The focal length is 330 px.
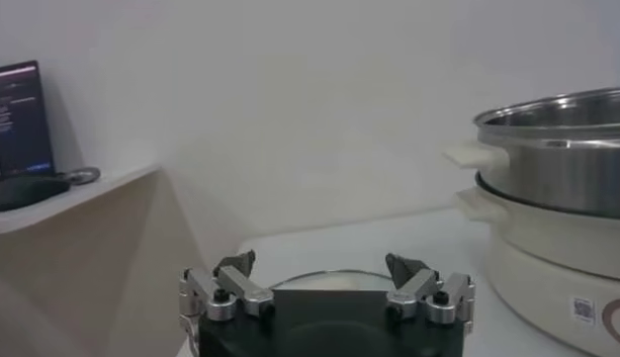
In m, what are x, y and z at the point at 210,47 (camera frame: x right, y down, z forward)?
(-0.207, -0.274, 0.696)

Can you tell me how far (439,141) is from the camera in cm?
69.9

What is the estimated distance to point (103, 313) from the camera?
0.866 meters

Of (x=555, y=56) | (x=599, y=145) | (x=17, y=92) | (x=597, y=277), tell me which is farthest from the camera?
(x=17, y=92)

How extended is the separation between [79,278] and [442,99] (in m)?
0.977

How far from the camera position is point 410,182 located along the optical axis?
72.2 cm

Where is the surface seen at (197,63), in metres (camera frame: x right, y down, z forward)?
(-0.238, -0.244, 0.705)

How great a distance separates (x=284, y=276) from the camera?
1.819ft

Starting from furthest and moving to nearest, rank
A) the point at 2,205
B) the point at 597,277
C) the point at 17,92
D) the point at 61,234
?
the point at 61,234, the point at 17,92, the point at 2,205, the point at 597,277

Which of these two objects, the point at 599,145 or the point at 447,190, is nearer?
the point at 599,145

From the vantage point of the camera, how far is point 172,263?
817 millimetres

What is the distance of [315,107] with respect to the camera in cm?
70.3

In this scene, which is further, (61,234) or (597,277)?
(61,234)

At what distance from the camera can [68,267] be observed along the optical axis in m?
0.844

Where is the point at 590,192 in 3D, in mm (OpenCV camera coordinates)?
(226, 11, 268)

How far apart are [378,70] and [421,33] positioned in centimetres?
10.5

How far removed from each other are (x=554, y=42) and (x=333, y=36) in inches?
16.66

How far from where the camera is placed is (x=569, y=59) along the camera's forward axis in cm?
63.7

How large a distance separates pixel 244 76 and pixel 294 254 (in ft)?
1.250

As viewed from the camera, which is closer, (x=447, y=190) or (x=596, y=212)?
(x=596, y=212)

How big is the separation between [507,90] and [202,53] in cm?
62.7

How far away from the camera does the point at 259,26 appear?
2.228 ft

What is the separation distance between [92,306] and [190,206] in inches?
16.13
